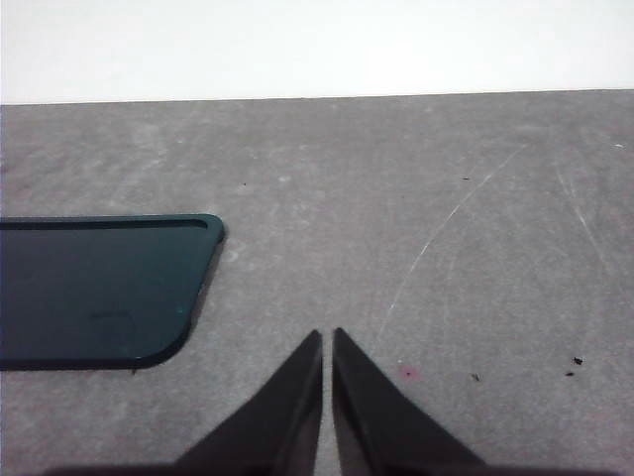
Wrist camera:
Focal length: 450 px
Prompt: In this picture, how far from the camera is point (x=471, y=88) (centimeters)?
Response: 68.2

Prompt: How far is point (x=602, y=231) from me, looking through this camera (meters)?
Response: 0.369

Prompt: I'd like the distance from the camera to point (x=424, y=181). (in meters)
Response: 0.452

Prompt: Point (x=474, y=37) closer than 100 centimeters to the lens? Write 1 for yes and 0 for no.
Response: 1

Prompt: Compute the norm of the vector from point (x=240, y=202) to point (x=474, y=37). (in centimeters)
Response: 44.5

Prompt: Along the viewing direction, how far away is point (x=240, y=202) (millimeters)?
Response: 426

